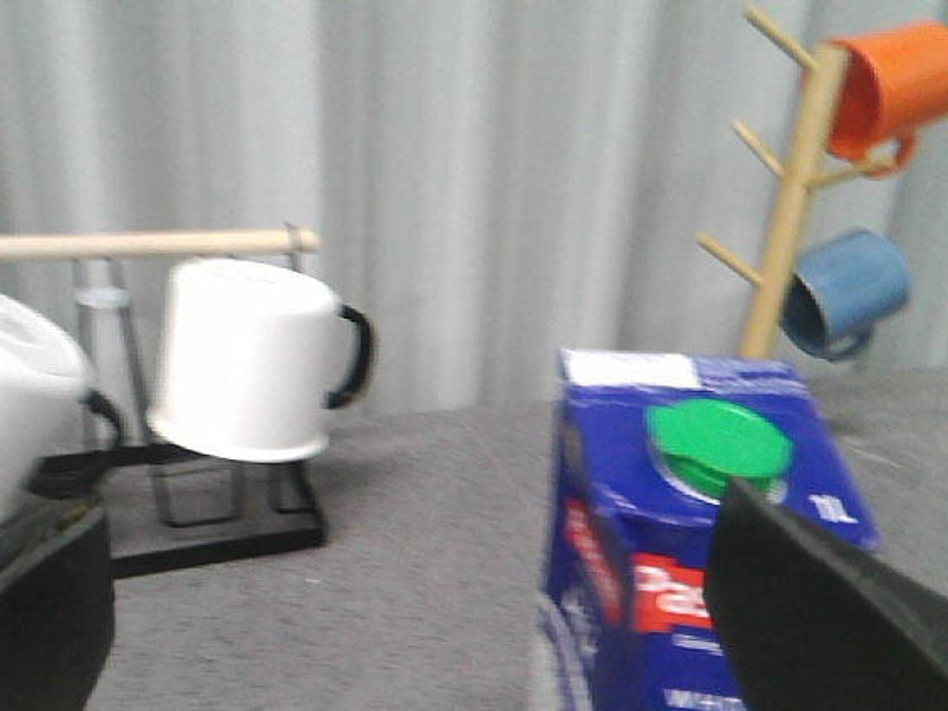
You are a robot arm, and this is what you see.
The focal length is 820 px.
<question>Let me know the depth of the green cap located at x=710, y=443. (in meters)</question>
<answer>approx. 0.217 m</answer>
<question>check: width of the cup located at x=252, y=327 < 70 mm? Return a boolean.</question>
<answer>false</answer>
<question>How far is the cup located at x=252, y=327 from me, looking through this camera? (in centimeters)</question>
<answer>approx. 40.8 cm</answer>
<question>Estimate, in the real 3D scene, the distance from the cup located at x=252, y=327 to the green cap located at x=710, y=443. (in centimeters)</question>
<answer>approx. 25.1 cm</answer>
